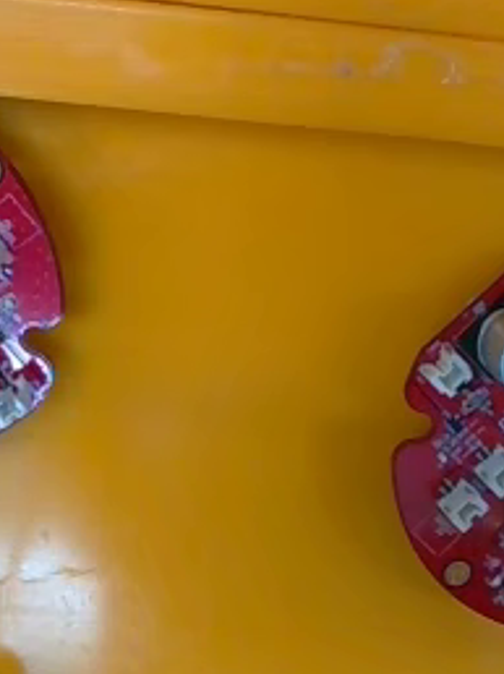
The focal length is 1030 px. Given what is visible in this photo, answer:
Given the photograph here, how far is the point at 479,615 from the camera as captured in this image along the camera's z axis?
25.8 cm

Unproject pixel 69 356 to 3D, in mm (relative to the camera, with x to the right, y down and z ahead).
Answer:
(-40, 4, 227)

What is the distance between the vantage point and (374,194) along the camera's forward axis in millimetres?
215

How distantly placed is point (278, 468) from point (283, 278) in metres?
0.047

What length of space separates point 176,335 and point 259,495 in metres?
0.045

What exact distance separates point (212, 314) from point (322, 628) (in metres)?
0.088

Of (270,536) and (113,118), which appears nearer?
(113,118)

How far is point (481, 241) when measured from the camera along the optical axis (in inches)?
8.65

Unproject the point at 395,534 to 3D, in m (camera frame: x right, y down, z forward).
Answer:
(0.034, 0.046, 0.248)

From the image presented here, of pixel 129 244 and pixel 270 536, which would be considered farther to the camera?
pixel 270 536

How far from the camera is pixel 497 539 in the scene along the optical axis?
0.232 metres

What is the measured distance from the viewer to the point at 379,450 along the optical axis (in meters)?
0.239

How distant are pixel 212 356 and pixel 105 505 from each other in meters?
0.046

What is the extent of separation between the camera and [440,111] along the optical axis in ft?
0.472

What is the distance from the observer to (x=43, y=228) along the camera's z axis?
200mm

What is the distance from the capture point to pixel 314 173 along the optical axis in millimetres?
213

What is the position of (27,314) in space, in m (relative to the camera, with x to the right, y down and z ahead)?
(-0.046, -0.005, 0.209)

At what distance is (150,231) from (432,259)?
0.199 feet

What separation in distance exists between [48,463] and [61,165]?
7.0 centimetres

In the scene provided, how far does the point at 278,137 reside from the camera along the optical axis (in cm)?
20.9
